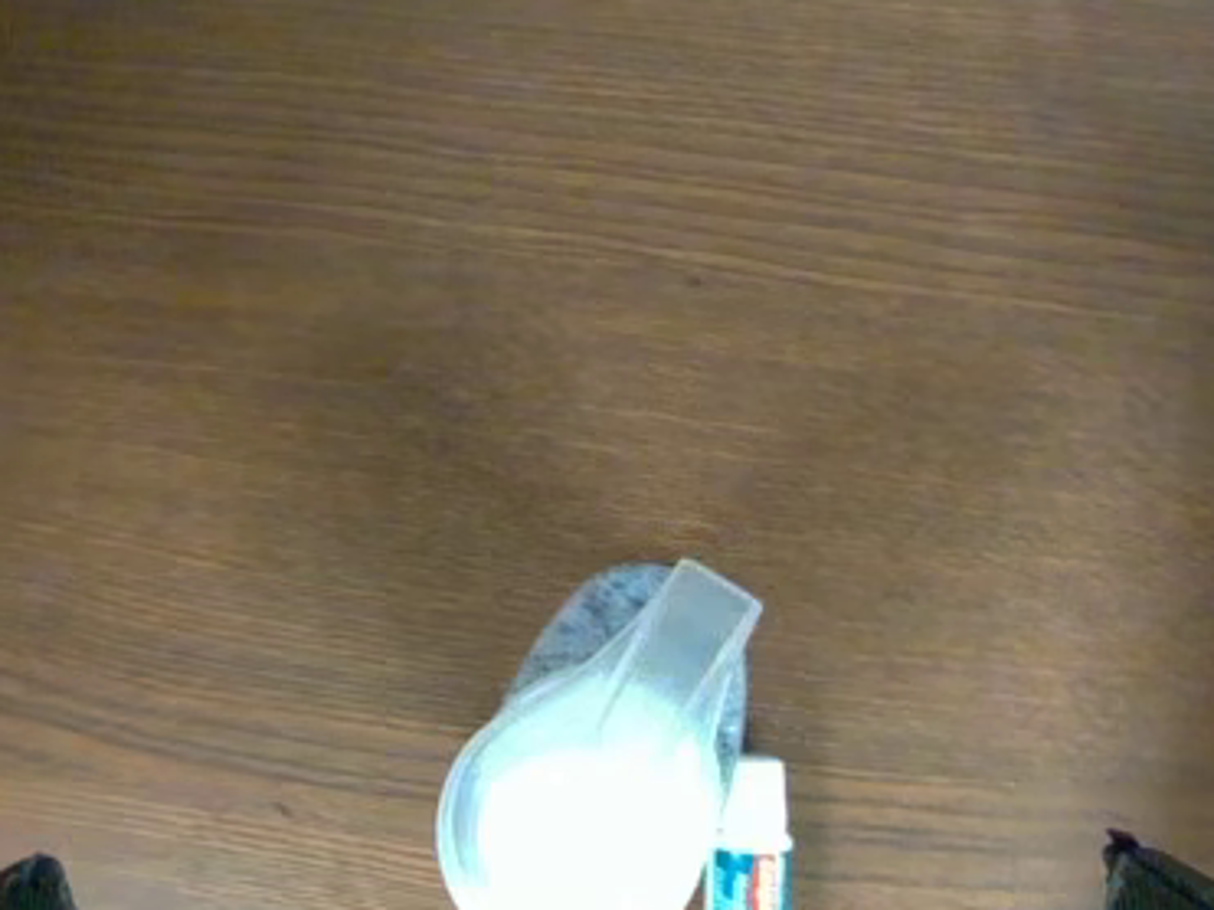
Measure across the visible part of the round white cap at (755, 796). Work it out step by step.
True span ≈ 2.3 cm
Edges: (755, 757), (755, 849)
Apparent span = 849 − 757 = 92 px
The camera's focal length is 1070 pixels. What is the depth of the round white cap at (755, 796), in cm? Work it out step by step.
Depth = focal length × true span / apparent span = 1070 × 2.3 / 92 = 26.8 cm
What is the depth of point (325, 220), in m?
0.329
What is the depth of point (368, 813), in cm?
30.7
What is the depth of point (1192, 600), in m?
0.291
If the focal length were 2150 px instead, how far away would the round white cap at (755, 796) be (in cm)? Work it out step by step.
Depth = focal length × true span / apparent span = 2150 × 2.3 / 92 = 53.8 cm
